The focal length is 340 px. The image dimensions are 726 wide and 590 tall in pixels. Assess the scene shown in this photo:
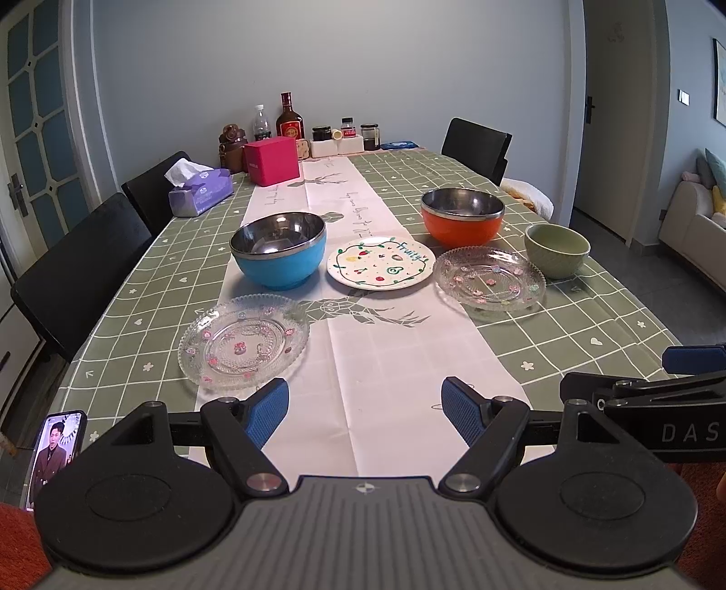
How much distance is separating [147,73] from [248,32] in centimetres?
41.7

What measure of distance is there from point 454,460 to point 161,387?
291mm

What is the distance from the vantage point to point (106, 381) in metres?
0.305

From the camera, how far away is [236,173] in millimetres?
1026

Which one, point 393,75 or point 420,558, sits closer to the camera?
point 420,558

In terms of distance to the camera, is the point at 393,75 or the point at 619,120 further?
the point at 619,120

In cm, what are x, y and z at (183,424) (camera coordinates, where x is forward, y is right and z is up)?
(8.8, -5.5, -3.7)

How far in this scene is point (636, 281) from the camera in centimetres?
164.3

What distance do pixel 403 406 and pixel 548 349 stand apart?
0.166 meters

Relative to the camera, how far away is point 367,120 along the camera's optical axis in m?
1.153

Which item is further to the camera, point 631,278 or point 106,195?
point 631,278

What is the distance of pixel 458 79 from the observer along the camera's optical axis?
1.103m

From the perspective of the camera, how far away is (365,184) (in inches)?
31.05

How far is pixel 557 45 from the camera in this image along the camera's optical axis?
3.327 ft

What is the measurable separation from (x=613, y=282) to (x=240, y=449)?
52.2 centimetres

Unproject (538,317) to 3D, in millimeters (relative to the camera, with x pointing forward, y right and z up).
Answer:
(355, 201, -17)

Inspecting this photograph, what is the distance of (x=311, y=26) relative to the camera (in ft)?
2.962
